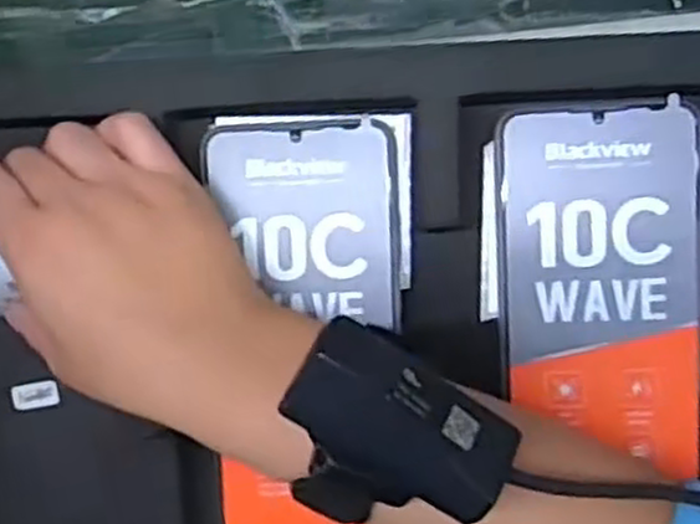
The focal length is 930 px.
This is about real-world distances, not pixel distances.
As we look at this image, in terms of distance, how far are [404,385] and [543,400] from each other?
0.397ft

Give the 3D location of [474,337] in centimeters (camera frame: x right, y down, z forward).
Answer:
(5.2, 3.1, 38.4)

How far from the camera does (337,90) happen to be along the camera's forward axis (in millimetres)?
374

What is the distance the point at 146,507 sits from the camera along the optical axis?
374 millimetres

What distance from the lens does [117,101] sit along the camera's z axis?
0.37 m

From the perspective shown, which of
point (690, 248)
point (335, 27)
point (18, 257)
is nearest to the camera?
point (18, 257)

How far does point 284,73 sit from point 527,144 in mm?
100

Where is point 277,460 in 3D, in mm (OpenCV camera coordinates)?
(-24, 66, 306)

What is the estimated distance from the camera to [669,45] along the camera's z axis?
1.179 ft

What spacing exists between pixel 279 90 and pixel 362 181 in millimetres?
49

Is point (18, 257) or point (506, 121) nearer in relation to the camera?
point (18, 257)

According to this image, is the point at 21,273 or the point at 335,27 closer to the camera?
the point at 21,273

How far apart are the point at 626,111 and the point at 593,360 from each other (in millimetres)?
98

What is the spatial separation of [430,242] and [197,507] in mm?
145

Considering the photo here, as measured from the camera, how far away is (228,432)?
1.023 feet

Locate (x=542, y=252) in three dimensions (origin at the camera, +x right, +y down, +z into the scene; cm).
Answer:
(7.6, -0.3, 37.0)

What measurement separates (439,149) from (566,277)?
0.07 metres

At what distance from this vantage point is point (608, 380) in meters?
0.37

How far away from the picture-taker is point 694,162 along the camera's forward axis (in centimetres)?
36.3

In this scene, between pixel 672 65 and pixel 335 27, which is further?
pixel 335 27

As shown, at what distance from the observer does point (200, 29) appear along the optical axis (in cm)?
40.9

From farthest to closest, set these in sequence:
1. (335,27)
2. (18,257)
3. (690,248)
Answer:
1. (335,27)
2. (690,248)
3. (18,257)

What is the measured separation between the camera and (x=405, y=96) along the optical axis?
36.8 cm
